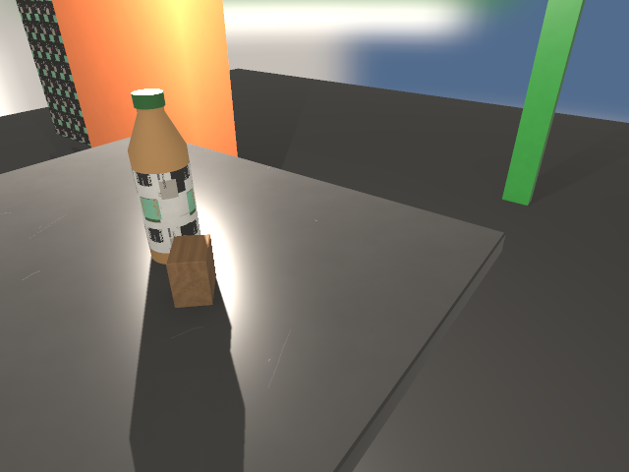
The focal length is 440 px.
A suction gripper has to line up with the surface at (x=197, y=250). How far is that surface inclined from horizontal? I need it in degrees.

0 deg

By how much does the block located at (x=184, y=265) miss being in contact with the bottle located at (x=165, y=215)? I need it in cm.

3 cm

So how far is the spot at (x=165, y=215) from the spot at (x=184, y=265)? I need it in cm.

8 cm

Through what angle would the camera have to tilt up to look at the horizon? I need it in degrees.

30 deg

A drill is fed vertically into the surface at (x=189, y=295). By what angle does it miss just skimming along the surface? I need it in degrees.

0 deg

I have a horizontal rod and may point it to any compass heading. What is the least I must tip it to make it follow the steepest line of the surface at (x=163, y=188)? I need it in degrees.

90 deg

